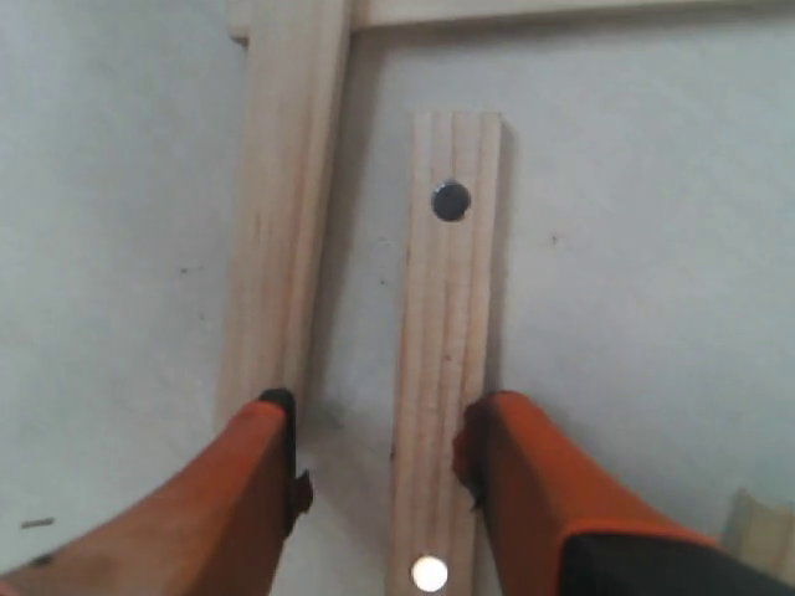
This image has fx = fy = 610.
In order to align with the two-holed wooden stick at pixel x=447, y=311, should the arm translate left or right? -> Right.
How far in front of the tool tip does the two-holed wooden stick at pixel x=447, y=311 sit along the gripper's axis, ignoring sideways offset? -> 0.8 centimetres.
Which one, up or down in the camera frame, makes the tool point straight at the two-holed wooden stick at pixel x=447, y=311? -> Up.
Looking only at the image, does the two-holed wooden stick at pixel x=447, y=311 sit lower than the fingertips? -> No.
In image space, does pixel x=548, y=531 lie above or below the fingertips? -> Below.
